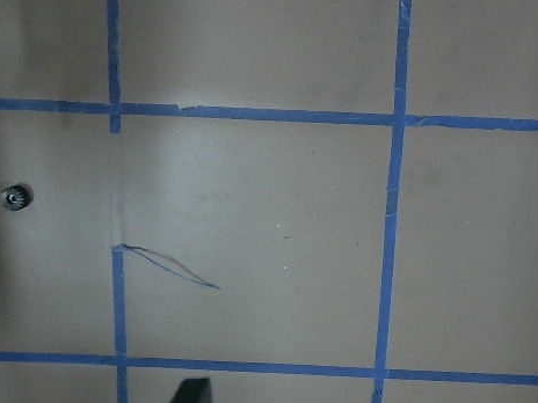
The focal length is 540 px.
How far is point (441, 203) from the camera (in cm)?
48.2
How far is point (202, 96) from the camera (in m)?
0.47
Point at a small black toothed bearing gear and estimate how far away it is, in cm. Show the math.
Position in the image: (14, 198)
Endpoints: (2, 204), (28, 191)
Apparent size = sqrt((28 - 2)^2 + (204 - 191)^2) = 29 px
Real size ≈ 2.5 cm
Distance from the camera = focal length * real size / apparent size = 540 * 2.5 / 29 = 46.6 cm
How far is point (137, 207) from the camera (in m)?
0.49
